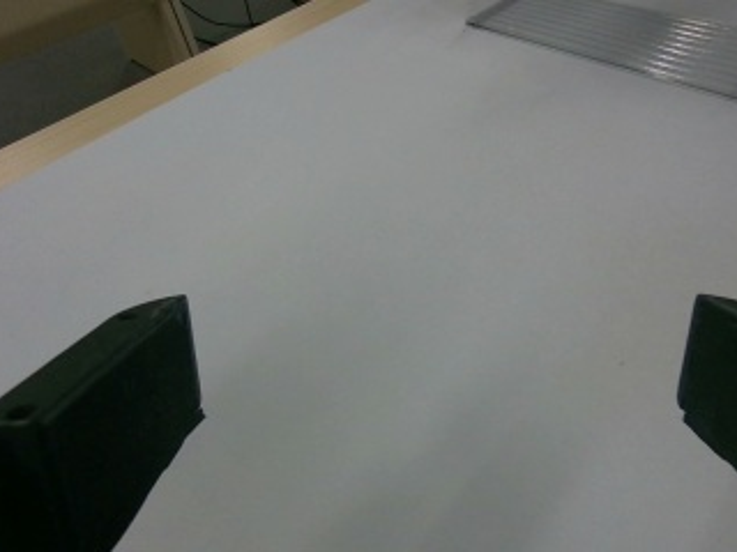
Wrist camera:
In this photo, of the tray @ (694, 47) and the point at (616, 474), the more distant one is the tray @ (694, 47).
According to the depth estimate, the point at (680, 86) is 32.5 centimeters from the camera.
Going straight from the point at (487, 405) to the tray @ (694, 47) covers 33.3 centimeters.
